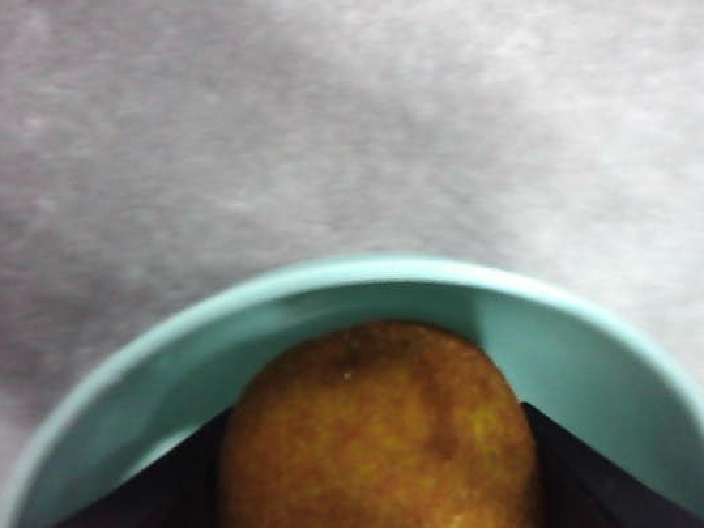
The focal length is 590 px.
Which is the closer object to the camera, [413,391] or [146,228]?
[413,391]

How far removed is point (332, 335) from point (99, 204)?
63 mm

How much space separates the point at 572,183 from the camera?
0.441ft

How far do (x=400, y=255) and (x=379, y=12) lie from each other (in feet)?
0.167

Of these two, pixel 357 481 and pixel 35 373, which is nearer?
pixel 357 481

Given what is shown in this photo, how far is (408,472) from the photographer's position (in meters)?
0.082

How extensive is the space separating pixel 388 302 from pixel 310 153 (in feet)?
0.121

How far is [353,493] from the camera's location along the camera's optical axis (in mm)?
82

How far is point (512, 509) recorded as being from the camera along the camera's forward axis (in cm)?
8.7

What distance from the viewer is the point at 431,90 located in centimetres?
12.8

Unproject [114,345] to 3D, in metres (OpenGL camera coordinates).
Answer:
(-0.054, -0.019, -0.138)

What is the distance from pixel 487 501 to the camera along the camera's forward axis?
0.275 ft

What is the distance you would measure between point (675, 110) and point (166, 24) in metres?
0.111

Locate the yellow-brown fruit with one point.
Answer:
(378, 463)

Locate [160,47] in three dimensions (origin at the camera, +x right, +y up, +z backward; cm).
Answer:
(-3.9, 4.4, -12.3)

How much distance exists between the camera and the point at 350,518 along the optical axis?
8.0 centimetres

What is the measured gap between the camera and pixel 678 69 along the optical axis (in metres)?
0.130
